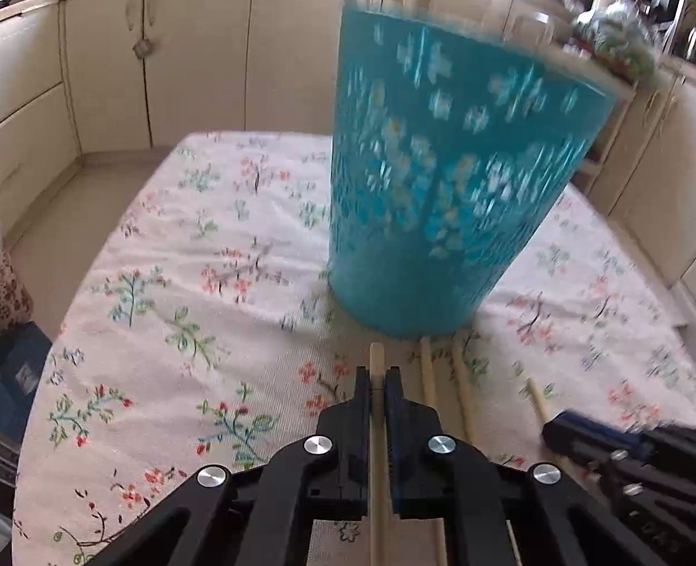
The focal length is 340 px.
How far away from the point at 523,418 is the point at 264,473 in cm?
15.4

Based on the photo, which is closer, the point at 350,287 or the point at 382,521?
the point at 382,521

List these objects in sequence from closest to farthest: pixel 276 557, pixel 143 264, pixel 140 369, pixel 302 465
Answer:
pixel 276 557, pixel 302 465, pixel 140 369, pixel 143 264

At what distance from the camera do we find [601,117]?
90 mm

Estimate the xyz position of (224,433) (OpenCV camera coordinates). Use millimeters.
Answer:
(-58, 68, 139)

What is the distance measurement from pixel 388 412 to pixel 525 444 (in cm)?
11.2

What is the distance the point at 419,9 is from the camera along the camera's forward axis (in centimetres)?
68.6

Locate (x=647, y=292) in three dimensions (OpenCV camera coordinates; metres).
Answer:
(0.305, 0.008, 0.250)

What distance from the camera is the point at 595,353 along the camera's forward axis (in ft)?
0.64

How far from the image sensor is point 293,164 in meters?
0.30

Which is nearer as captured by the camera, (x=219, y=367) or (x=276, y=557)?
(x=276, y=557)

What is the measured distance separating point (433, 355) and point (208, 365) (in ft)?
0.40

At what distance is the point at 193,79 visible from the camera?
0.86 metres

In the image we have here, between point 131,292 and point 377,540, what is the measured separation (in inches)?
7.52

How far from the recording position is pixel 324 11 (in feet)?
2.41

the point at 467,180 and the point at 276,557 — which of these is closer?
the point at 276,557

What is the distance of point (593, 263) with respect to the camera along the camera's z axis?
0.890 feet

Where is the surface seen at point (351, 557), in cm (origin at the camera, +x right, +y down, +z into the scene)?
(-0.1, 11.2, 10.7)

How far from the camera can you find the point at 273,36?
0.79m

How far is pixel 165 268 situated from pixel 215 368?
0.08 m

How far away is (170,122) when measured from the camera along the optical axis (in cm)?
96.9

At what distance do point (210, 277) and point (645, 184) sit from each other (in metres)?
1.02

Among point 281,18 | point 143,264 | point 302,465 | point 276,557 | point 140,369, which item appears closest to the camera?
point 276,557
